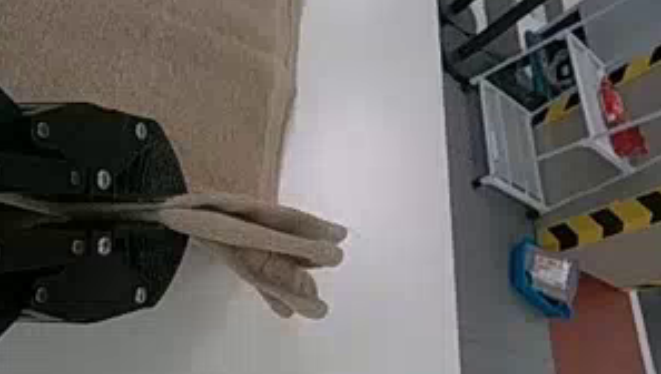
Please compute the straight-line distance between the towel at <150, 45> and pixel <408, 223>.
1) 37.1 cm
2) 22.0 cm
2) 22.0 cm
Please compute the straight-line distance between pixel <410, 352> and pixel <477, 90>.
1) 113.1 cm
2) 32.8 cm
3) 209.9 cm
4) 60.9 cm
3) 209.9 cm
Please compute the straight-line distance between pixel <208, 268> and pixel <303, 190>.
1) 22.4 cm
2) 5.9 cm
3) 9.2 cm
4) 14.3 cm
3) 9.2 cm
Please compute the straight-line distance between pixel <659, 339> and pixel <479, 188>.
1) 155.4 cm
2) 232.7 cm
3) 69.3 cm
4) 103.8 cm
1) 155.4 cm
Estimate the camera's range to the towel at <150, 45>.
1) 29.1 cm
2) 46.8 cm
1) 29.1 cm
What's the camera depth reading for pixel <208, 268>?
1) 194.1 cm
2) 100.2 cm
3) 51.7 cm
4) 26.7 cm
4) 26.7 cm
what depth is pixel <303, 190> at
1) 55.2 cm
2) 33.1 cm
2) 33.1 cm
Work out which of pixel <479, 188> and pixel <408, 223> is closer to the camera.
1) pixel <479, 188>
2) pixel <408, 223>
2) pixel <408, 223>
